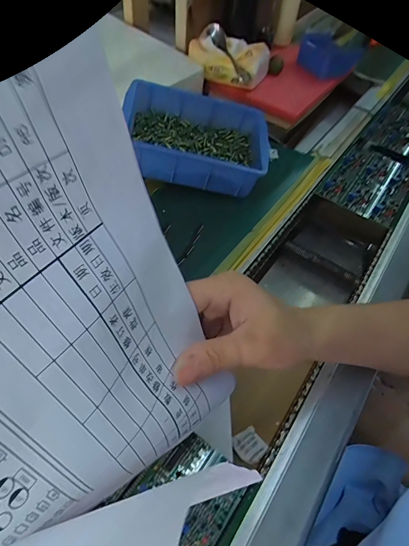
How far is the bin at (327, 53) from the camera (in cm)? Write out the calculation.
Edges: (297, 55), (363, 55)
Actual span ≈ 13.2 cm
Span in the image = 363 − 297 = 66 px
Focal length ≈ 350 px
Depth = focal length × actual span / span in the image = 350 × 13.2 / 66 = 70.0 cm
